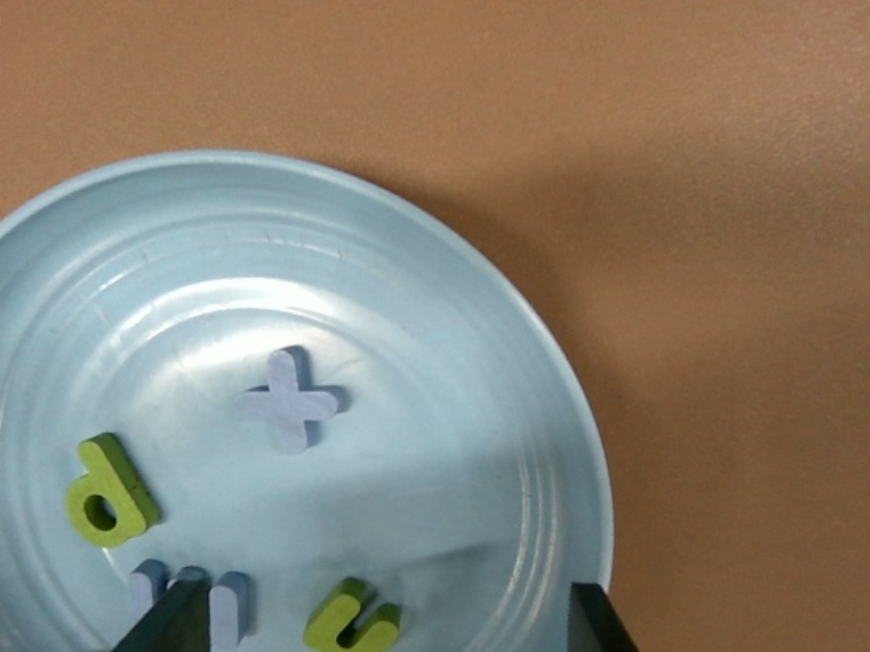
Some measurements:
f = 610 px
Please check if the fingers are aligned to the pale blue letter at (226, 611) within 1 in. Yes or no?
no
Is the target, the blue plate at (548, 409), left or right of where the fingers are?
right
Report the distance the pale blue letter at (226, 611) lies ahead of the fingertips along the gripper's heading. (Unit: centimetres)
2.3 cm
